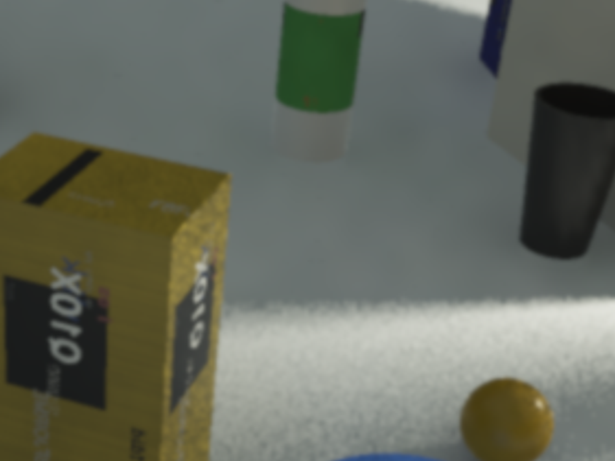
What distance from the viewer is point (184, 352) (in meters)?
0.509

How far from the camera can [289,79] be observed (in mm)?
916

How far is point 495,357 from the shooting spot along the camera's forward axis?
28.17 inches

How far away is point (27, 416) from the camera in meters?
0.520

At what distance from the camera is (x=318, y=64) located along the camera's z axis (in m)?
0.903

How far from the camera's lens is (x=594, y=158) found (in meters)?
0.793

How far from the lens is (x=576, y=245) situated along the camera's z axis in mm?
831

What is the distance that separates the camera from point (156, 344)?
48.4 cm
